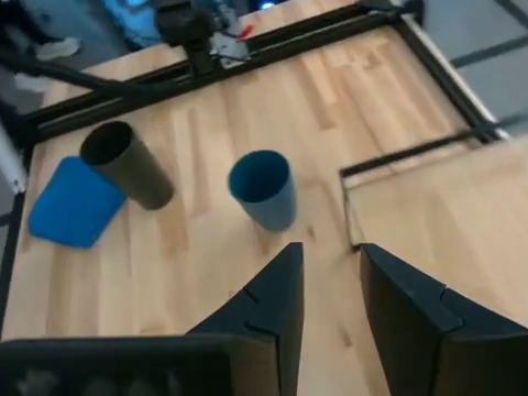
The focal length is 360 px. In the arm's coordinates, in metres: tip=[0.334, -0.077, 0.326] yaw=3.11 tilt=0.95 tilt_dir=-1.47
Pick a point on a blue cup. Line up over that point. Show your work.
Blue cup: at (261, 190)
Where the gripper would land: (369, 381)
Error right in the picture ~ -0.128 m
Error up in the picture ~ 0.237 m
Picture right, in the arm's axes = (cos(yaw), sin(yaw)) = (cos(3.11), sin(3.11)) = (-1.000, 0.032)
Picture up, in the arm's axes = (-sin(yaw), cos(yaw)) = (-0.032, -1.000)
Move = error right * picture right + error up * picture up = -0.128 * (-1.000, 0.032) + 0.237 * (-0.032, -1.000) = (0.120, -0.241) m
Target = tip + move = (0.334, -0.077) + (0.120, -0.241) = (0.454, -0.318) m
Distance to move = sqrt(0.120**2 + (-0.241)**2) = 0.269 m
Lined up to begin with (within 0.02 m)? 0.269 >= 0.02, so no
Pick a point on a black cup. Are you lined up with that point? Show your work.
Black cup: at (127, 165)
Where the gripper would land: (369, 381)
Error right in the picture ~ -0.281 m
Error up in the picture ~ 0.237 m
Picture right, in the arm's axes = (cos(yaw), sin(yaw)) = (cos(3.11), sin(3.11)) = (-1.000, 0.032)
Picture up, in the arm's axes = (-sin(yaw), cos(yaw)) = (-0.032, -1.000)
Move = error right * picture right + error up * picture up = -0.281 * (-1.000, 0.032) + 0.237 * (-0.032, -1.000) = (0.273, -0.246) m
Target = tip + move = (0.334, -0.077) + (0.273, -0.246) = (0.607, -0.323) m
Distance to move = sqrt(0.273**2 + (-0.246)**2) = 0.367 m
Lined up (within 0.02 m)? 0.367 >= 0.02, so no
